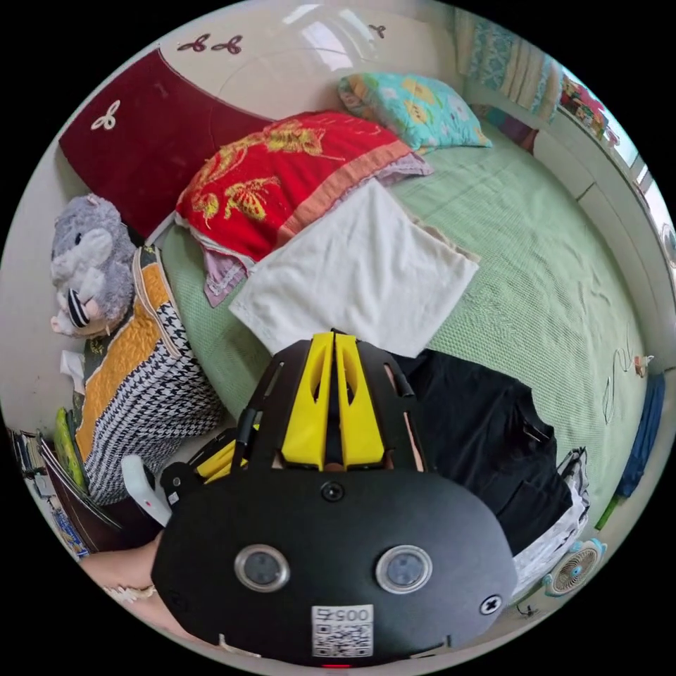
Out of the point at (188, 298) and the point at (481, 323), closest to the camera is the point at (481, 323).
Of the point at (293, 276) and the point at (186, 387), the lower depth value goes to the point at (293, 276).
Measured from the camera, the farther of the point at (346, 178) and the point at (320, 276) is the point at (346, 178).
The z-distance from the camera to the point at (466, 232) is 33 centimeters.
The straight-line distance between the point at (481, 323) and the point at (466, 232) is 20 centimeters.
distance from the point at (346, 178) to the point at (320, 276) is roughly 25 centimeters
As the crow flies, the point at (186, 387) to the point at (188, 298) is 25 centimeters.
